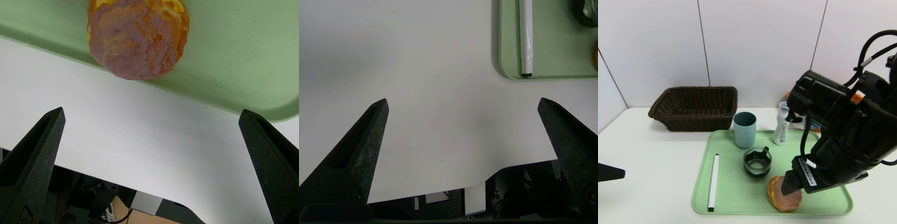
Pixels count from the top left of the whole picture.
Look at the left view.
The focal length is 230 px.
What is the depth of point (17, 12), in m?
0.199
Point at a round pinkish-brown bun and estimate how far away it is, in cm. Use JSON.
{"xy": [139, 38], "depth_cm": 14.2}
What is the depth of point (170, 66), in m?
0.161
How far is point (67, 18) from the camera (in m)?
0.196
